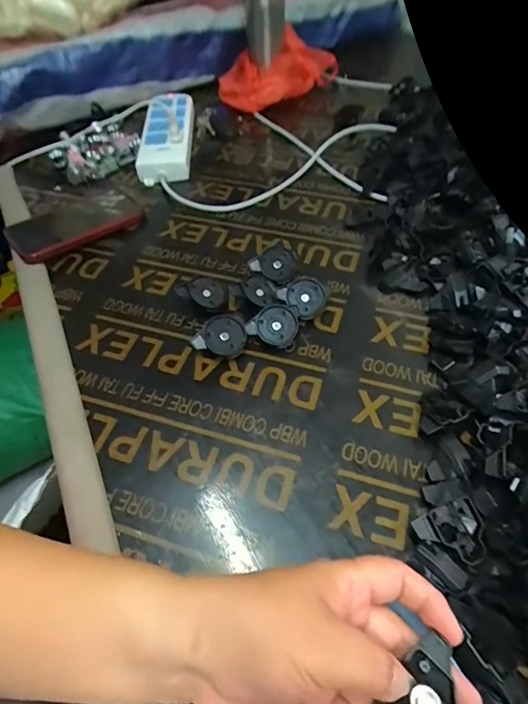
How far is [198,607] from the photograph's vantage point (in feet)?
0.68

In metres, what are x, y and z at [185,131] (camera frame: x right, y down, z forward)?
(-0.124, -0.347, 0.678)

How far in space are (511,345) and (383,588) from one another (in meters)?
0.26

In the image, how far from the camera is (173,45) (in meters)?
0.75

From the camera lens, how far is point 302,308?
0.46 metres

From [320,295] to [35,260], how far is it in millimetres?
351

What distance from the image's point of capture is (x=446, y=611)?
0.774 feet

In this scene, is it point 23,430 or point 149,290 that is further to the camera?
point 23,430

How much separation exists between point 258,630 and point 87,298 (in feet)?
1.38

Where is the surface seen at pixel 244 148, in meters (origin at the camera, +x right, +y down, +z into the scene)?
(-0.033, -0.338, 0.713)

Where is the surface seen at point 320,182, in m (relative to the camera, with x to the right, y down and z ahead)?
(0.083, -0.249, 0.631)

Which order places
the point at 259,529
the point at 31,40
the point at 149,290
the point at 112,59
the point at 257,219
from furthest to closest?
1. the point at 112,59
2. the point at 31,40
3. the point at 257,219
4. the point at 149,290
5. the point at 259,529

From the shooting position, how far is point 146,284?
516mm

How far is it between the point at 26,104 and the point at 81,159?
129 mm

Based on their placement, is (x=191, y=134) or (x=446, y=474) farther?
(x=191, y=134)

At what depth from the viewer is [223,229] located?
1.864 feet

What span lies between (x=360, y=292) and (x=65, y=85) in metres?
0.63

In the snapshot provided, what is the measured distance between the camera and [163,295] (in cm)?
50.2

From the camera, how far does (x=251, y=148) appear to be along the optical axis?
0.71m

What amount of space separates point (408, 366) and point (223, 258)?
0.26m

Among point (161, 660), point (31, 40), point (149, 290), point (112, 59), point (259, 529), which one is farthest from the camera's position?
point (112, 59)

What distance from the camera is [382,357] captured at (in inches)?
17.28

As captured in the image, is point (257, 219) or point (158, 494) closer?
point (158, 494)
